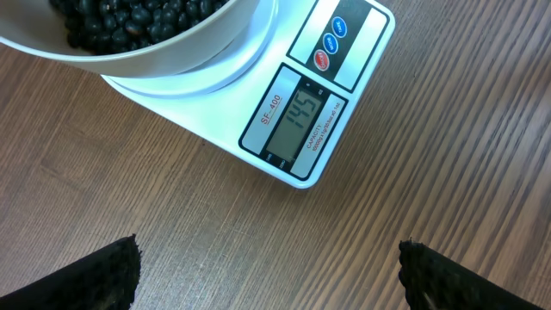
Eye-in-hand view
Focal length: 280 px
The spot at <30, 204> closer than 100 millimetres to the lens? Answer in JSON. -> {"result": false}
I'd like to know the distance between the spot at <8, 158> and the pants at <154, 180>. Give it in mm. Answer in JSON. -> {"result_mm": null}
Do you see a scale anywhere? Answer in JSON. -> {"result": true}
